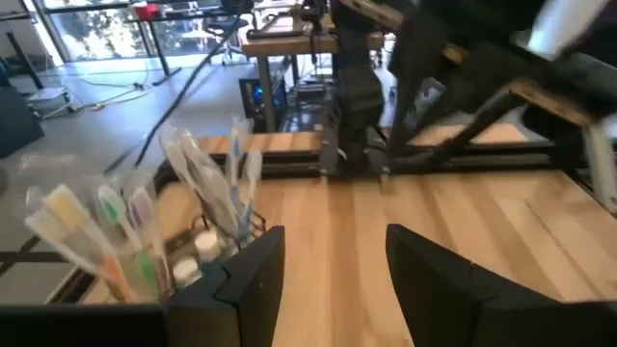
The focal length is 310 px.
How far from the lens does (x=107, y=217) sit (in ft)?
0.844

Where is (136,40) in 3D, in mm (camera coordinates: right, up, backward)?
(-2345, 1827, -4167)

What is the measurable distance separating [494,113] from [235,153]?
409 millimetres

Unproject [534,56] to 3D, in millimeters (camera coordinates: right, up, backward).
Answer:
(125, 67, -172)

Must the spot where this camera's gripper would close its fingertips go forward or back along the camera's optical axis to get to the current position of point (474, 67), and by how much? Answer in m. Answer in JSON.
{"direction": "forward", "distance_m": 0.062}

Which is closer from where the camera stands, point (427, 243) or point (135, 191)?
point (427, 243)

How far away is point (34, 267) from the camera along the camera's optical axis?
62.04 inches

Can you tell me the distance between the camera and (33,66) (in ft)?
11.605

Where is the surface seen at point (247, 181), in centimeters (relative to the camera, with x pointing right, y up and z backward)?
(-7.2, -0.6, -35.8)

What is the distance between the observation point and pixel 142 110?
3.269 metres

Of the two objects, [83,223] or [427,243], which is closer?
[427,243]

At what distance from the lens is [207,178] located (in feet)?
1.076

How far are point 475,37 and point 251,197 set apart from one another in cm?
25.6

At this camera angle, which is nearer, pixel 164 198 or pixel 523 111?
pixel 523 111

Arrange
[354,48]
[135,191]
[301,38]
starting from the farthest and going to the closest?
[301,38] → [354,48] → [135,191]

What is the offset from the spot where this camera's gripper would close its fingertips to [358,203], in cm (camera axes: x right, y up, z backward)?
(6.7, -2.5, -40.0)

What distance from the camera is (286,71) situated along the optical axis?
257.4cm

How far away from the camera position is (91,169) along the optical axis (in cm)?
234.8

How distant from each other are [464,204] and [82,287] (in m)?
0.554

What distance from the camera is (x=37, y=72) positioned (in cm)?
362.8

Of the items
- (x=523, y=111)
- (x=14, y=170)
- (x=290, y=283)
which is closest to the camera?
(x=523, y=111)

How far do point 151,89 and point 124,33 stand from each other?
1.029 m

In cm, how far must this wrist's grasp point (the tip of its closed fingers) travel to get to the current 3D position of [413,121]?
9.7

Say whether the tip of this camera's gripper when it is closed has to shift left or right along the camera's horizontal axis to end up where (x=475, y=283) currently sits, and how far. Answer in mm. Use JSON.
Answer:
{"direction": "right", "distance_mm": 25}

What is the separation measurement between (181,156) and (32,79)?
4480 mm

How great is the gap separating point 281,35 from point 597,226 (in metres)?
1.686

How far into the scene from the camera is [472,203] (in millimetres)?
486
